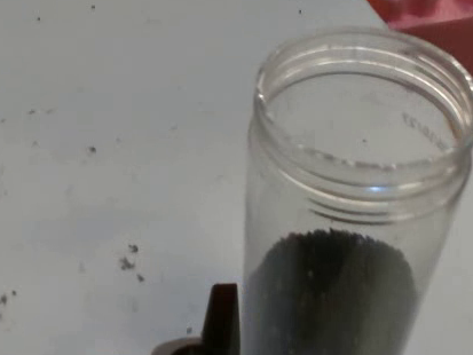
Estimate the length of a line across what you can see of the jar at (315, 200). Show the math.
True size ≈ 6.3 cm
Endpoints: (248, 176), (441, 247)
Size in pixels = √((441 - 248)² + (247 - 176)²) = 206 px
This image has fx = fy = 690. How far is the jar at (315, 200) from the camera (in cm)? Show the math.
Distance = focal length · true size / size in pixels = 690 · 6.3 / 206 = 21.1 cm
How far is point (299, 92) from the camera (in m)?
0.210
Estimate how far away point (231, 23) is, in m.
0.533
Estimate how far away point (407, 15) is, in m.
1.000
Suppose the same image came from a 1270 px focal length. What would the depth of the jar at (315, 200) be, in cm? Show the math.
Distance = focal length · true size / size in pixels = 1270 · 6.3 / 206 = 38.8 cm
